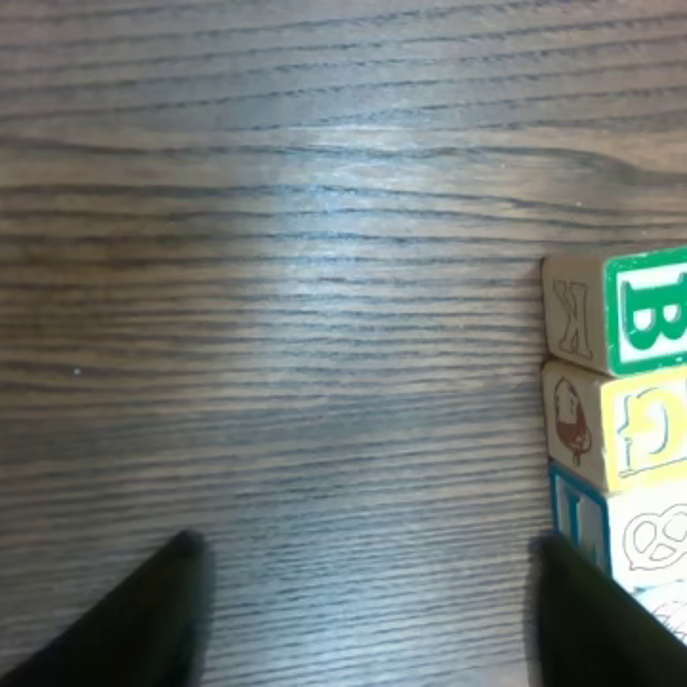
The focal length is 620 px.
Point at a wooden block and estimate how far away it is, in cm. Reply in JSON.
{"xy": [628, 302], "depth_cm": 15.1}
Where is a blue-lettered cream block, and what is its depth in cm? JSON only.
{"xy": [640, 527], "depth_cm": 16.2}
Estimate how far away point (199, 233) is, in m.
0.156
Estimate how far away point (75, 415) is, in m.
0.156
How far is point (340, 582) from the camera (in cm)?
17.8
